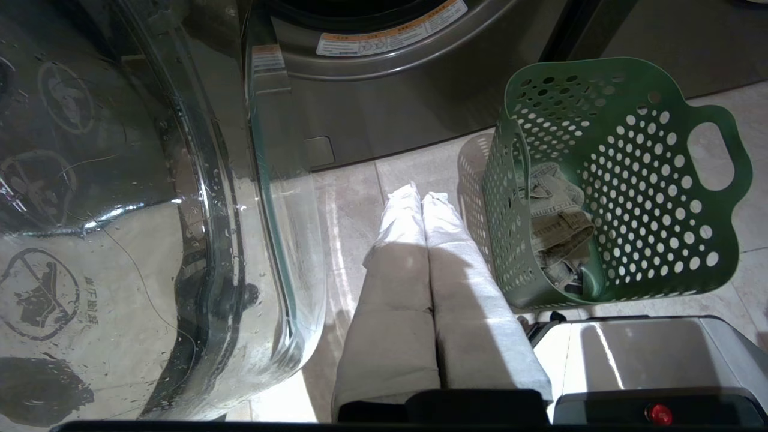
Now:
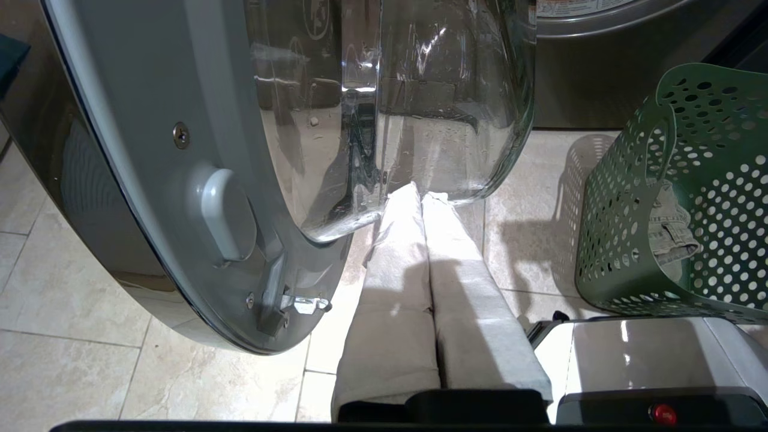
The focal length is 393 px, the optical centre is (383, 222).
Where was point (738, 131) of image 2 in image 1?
[594, 109]
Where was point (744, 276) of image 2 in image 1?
[639, 243]
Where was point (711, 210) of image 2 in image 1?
[597, 183]
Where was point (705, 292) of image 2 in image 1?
[614, 264]
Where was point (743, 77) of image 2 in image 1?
[578, 65]
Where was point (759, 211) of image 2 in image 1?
[633, 177]
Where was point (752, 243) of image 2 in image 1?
[637, 211]
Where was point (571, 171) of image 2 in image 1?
[465, 179]
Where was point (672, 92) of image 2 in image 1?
[524, 92]
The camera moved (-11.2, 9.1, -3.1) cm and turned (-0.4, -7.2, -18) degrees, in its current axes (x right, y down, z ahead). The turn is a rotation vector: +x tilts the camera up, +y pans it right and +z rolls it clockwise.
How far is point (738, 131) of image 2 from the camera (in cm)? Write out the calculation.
Match in image 1: (594, 109)
Lens distortion: too large to triangulate
Depth ≈ 67.7 cm
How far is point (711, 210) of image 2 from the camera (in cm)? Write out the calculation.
Match in image 1: (597, 183)
Lens distortion: small
Without the rotation = (597, 183) rotated by (0.4, 7.2, 18) degrees = (668, 259)
Disparity in y = 259 - 210 = 49 px
Pixels from centre = 259 - 222 = 37 px
Depth = (focal length × move down - pixels from centre × move ahead) / disparity = (393 × 9.1 - 37 × (-3.1)) / 49 = (3576.3 - (-114.7)) / 49 = 3691 / 49 = 75.3 cm
